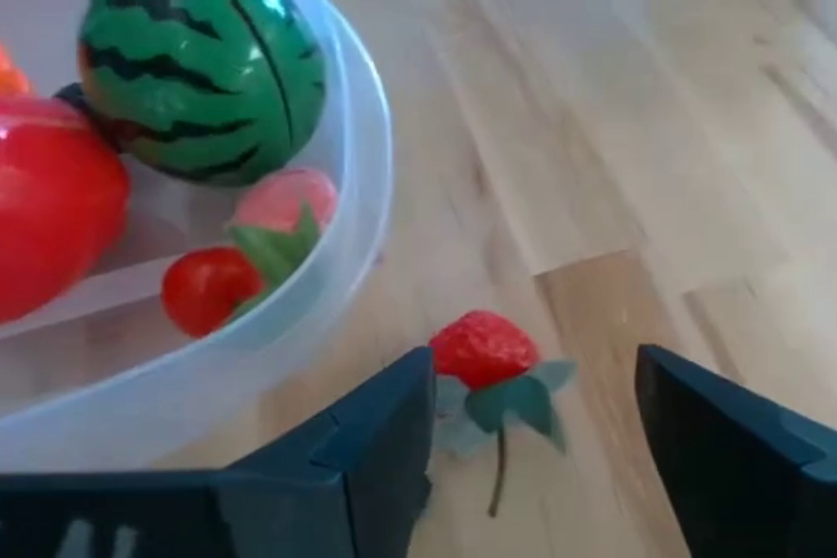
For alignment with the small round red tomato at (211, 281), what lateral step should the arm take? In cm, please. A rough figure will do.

It comes to 8 cm left.

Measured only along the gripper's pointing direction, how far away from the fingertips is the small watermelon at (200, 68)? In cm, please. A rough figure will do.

Something like 3 cm.

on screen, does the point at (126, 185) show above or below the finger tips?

In the image, the point at (126, 185) is above the finger tips.

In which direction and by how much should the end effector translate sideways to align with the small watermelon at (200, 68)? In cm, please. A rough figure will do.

8 cm left, roughly.

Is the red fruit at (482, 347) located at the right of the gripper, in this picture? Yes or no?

No.

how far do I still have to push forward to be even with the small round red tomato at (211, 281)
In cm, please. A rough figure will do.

2 cm along the approach axis.

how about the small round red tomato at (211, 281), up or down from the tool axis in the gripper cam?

Nudge it up.

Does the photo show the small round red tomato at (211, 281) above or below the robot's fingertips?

The small round red tomato at (211, 281) appears above the robot's fingertips in the photo.

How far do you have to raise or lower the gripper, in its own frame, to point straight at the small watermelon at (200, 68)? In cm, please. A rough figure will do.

It's 6 cm up.

